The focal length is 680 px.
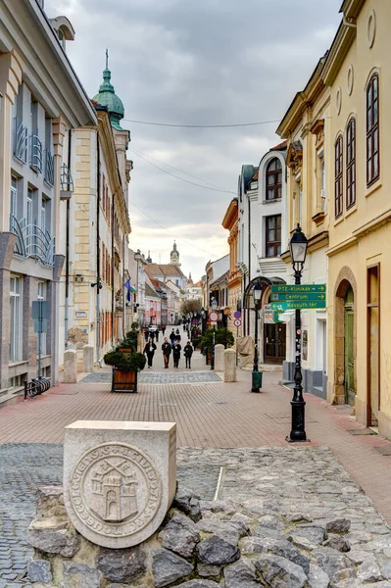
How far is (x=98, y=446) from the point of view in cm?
509

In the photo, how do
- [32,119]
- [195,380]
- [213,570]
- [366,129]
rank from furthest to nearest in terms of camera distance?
1. [195,380]
2. [32,119]
3. [366,129]
4. [213,570]

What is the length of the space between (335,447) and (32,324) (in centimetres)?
1134

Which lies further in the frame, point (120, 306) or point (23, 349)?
point (120, 306)

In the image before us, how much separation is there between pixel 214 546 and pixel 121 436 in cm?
106

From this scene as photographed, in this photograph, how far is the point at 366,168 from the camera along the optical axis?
534 inches

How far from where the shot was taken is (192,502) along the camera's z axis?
547 centimetres

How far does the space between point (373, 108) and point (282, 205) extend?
21293 mm

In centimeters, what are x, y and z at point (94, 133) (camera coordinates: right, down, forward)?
(-478, -759, 3216)

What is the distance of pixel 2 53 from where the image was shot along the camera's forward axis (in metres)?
16.8

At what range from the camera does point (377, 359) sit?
1260 cm

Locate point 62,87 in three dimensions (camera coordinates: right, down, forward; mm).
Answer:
(-4168, -6451, 21219)

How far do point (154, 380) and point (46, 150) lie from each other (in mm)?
9910

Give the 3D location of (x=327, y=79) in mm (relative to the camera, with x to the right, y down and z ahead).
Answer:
(3376, -5464, 17312)

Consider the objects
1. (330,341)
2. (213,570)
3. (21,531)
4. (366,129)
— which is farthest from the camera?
(330,341)

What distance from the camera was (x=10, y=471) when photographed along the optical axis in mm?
9289

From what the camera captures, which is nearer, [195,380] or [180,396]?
[180,396]

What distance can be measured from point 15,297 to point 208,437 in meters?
8.84

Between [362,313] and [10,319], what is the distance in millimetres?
9695

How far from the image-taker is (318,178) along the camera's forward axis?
20297 millimetres

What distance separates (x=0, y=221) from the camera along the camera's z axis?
16703 mm

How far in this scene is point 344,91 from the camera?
15.9m

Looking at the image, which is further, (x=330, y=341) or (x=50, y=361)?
(x=50, y=361)
